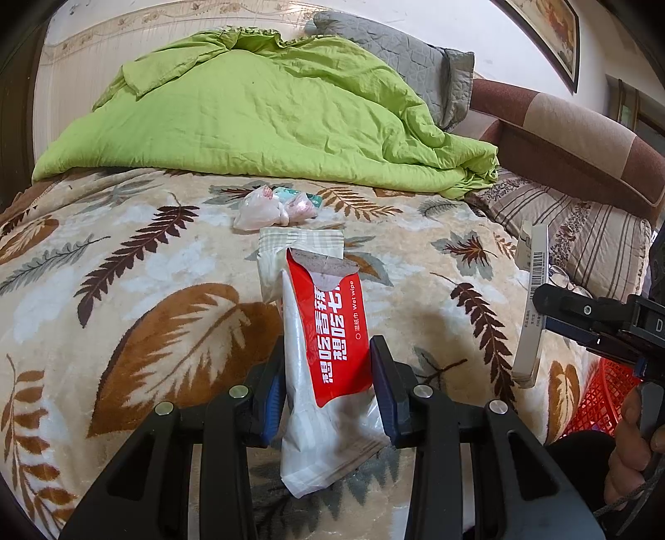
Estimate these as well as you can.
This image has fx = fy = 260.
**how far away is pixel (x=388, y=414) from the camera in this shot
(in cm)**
7.5 centimetres

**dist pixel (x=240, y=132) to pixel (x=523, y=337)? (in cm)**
55.1 centimetres

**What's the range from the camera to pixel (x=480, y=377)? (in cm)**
17.8 centimetres

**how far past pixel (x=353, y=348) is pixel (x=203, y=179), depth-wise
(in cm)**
30.4 centimetres

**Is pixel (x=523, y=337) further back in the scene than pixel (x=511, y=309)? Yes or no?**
no

